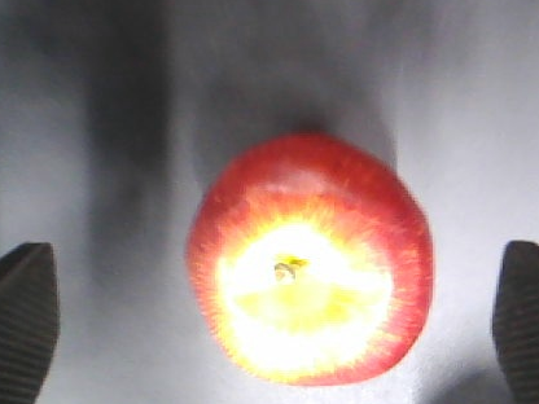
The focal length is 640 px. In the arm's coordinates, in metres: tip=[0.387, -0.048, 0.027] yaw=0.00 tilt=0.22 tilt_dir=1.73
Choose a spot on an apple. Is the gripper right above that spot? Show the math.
Apple: at (307, 257)
Going straight down, the gripper lands at: (289, 219)
Gap right in the picture ≈ 0.005 m
Gap up in the picture ≈ -0.010 m
Picture right, in the arm's axes = (cos(yaw), sin(yaw)) = (cos(0.00), sin(0.00)) = (1.000, 0.000)
Picture up, in the arm's axes = (-sin(yaw), cos(yaw)) = (0.000, 1.000)
Move = gap right × picture right + gap up × picture up = 0.005 × (1.000, 0.000) + (-0.010) × (0.000, 1.000) = (0.005, -0.010) m
New position = tip + move = (0.387, -0.048) + (0.005, -0.010) = (0.392, -0.058) m
Distance to move = √(0.005² + (-0.010)²) = 0.011 m
Lined up (within 0.02 m)? 0.011 < 0.02, so yes
